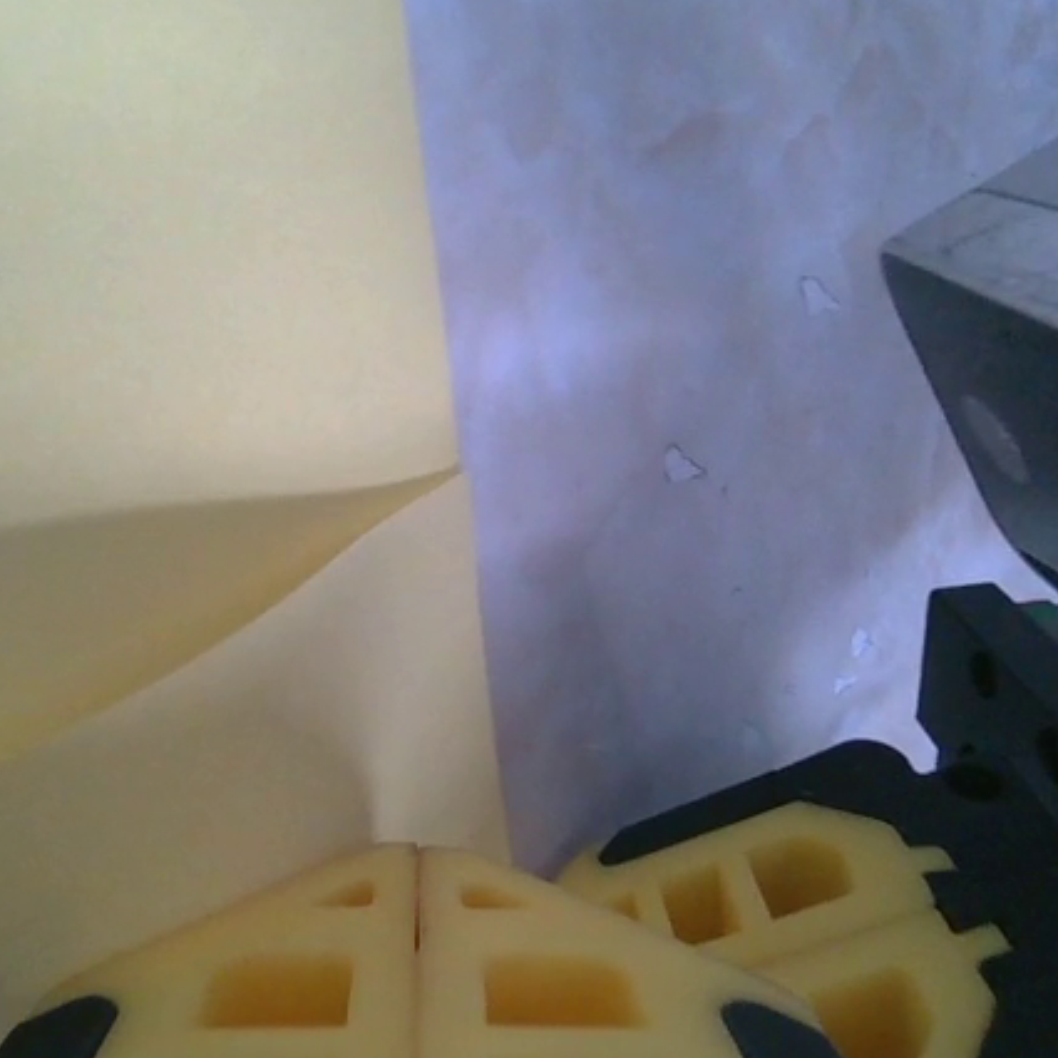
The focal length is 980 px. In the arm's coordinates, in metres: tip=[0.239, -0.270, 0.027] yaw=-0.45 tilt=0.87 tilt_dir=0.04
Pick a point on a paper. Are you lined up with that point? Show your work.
Paper: at (40, 373)
Spot straight below the gripper: (325, 859)
Offset right in the picture ≈ -0.030 m
Offset up in the picture ≈ 0.049 m
Picture right, in the arm's axes = (cos(yaw), sin(yaw)) = (cos(-0.45), sin(-0.45)) = (0.900, -0.435)
Picture up, in the arm's axes = (-sin(yaw), cos(yaw)) = (0.435, 0.900)
Move = offset right × picture right + offset up × picture up = -0.030 × (0.900, -0.435) + 0.049 × (0.435, 0.900) = (-0.006, 0.057) m
Goal = tip + move = (0.239, -0.270) + (-0.006, 0.057) = (0.233, -0.213) m
Length of the move = √((-0.006)² + 0.057²) = 0.057 m
Lined up (within 0.02 m)? 0.057 ≥ 0.02, so no
